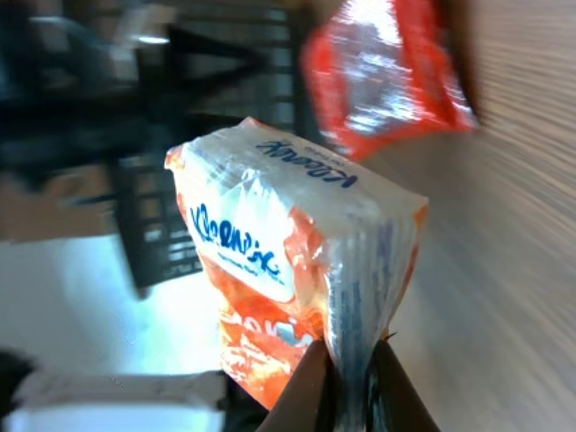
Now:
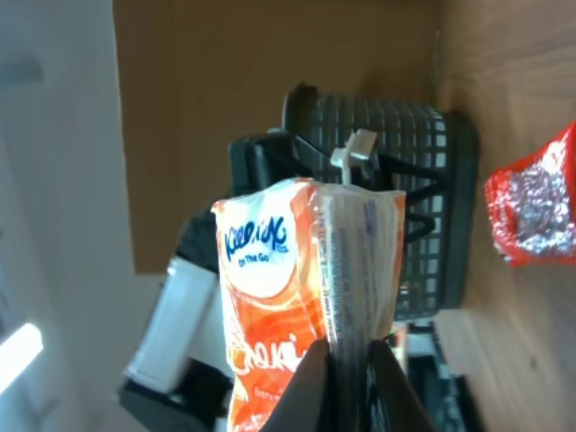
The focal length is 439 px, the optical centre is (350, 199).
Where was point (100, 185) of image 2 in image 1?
out of view
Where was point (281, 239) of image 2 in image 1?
moved
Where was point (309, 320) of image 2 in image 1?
moved
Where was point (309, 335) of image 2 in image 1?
moved
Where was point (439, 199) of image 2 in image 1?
[287, 105]
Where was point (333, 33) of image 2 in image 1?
out of view
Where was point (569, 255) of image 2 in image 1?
[411, 124]
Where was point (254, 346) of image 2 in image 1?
moved
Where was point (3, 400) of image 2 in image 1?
out of view
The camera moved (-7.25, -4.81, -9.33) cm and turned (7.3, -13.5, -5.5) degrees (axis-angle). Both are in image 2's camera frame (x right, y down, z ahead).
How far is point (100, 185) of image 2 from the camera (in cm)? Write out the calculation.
In image 1: out of view, so can't triangulate
Estimated depth ≈ 230.4 cm
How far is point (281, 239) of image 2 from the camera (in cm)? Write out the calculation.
In image 1: it moved, so can't triangulate
Estimated depth ≈ 12.0 cm
